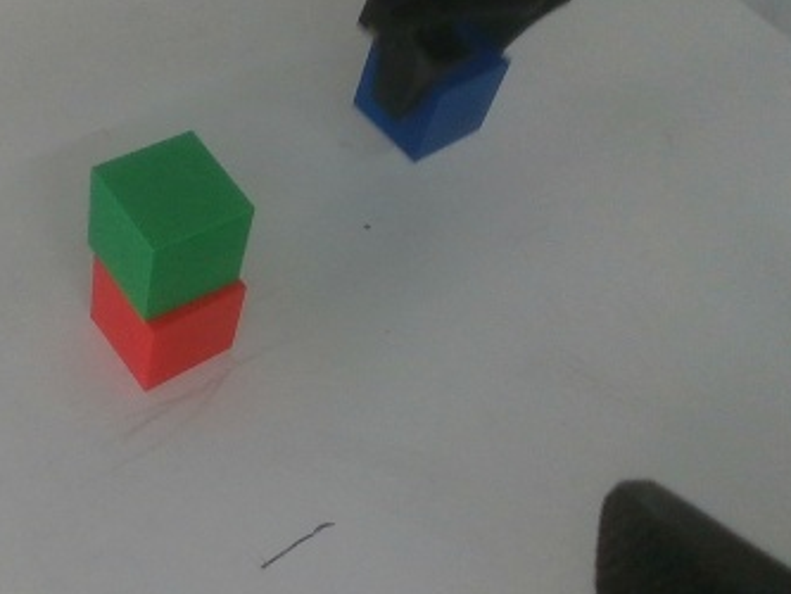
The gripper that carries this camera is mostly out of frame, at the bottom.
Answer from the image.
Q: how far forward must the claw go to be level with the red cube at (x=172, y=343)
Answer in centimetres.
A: 35.4 cm
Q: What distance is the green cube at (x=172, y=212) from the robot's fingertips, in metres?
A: 0.326 m
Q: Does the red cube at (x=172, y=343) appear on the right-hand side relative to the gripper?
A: No
